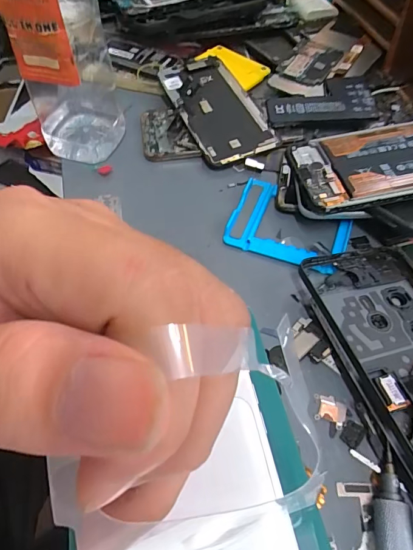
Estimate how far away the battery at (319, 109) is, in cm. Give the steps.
Opposite edges: (266, 107), (374, 98)
Physical size: about 9.7 cm
Size in pixels = sqrt((374 - 266)^2 + (107 - 98)^2) = 108 px
Focal length: about 400 px
Distance = focal length * physical size / size in pixels = 400 * 9.7 / 108 = 35.9 cm
